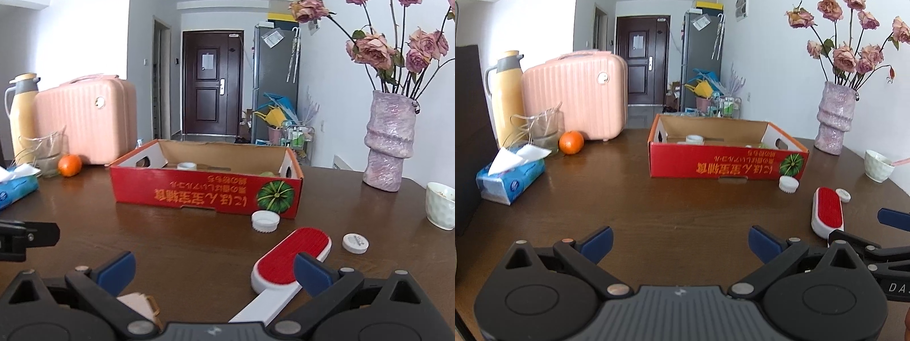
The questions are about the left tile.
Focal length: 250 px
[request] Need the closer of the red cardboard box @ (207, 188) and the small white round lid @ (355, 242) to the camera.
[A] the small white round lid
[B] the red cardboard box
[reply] A
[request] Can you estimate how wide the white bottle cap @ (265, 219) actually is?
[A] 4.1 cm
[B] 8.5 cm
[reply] A
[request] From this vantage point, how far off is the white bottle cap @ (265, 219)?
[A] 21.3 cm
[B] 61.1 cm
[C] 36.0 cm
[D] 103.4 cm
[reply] C
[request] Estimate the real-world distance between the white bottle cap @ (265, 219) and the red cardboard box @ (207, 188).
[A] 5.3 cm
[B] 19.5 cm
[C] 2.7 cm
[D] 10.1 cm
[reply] D
